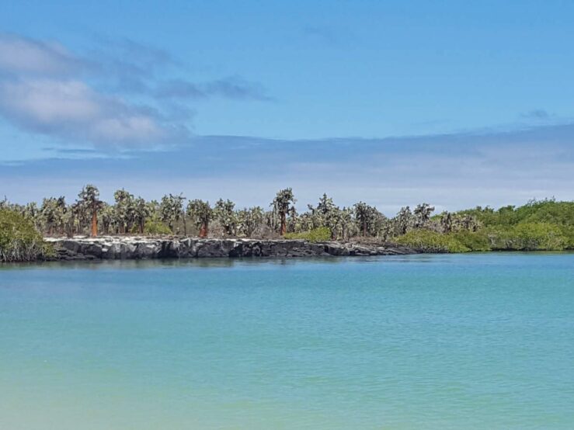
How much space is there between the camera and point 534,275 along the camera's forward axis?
78.0 metres

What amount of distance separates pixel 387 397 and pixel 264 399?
3.52m

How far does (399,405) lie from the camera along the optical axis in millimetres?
20000

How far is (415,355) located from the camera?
2770cm

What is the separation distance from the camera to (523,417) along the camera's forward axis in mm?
18875

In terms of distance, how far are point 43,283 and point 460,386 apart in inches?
1975

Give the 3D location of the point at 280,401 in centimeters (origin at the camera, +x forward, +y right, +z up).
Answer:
(2042, -19, -517)

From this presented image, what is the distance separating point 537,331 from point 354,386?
15566 mm

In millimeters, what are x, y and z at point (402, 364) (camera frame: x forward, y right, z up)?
(25906, 4063, -5249)

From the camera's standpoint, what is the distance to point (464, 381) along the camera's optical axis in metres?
23.0

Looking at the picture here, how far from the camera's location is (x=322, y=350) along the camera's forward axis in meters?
28.8

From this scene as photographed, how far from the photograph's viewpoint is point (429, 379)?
23.2 meters

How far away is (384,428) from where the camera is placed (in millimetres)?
17875

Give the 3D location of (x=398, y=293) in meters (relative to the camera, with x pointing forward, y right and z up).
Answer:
(56.00, 8.43, -5.92)

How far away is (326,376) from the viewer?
23.6 metres

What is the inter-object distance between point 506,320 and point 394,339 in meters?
10.1
